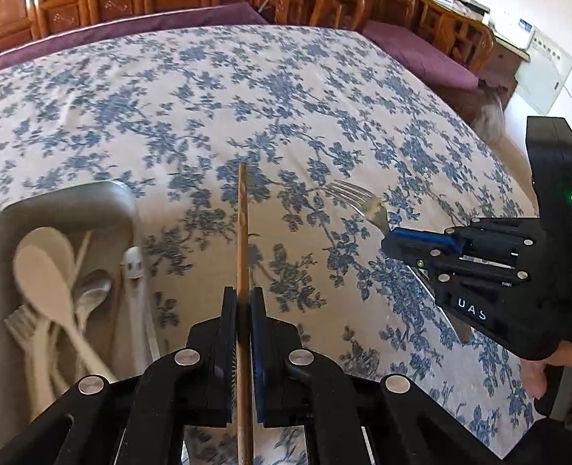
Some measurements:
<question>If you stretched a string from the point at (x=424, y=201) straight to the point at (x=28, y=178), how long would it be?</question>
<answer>~43.6 cm</answer>
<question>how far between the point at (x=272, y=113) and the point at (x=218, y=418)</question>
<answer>~35.2 cm</answer>
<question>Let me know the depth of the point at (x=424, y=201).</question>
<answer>~32.0 cm</answer>
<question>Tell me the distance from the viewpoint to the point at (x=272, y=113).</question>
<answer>~36.2 cm</answer>
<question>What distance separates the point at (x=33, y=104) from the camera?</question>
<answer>~31.6 cm</answer>
